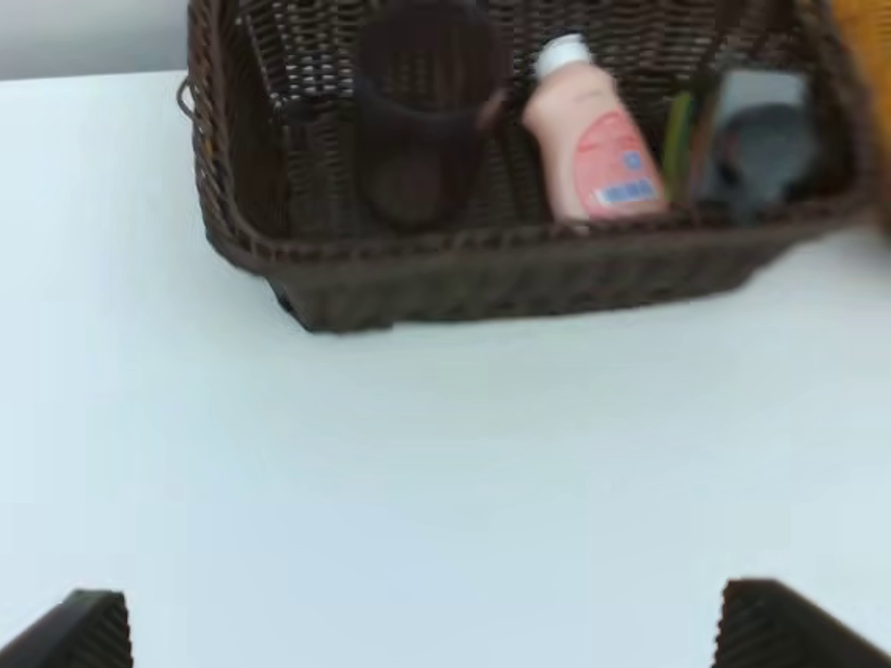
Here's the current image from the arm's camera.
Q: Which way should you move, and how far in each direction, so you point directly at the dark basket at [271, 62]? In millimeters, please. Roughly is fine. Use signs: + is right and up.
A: (-67, 33)
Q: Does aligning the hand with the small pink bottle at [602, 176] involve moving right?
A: Yes
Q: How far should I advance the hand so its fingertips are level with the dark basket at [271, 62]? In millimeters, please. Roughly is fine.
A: 434
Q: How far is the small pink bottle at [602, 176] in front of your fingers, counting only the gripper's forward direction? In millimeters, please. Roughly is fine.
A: 368
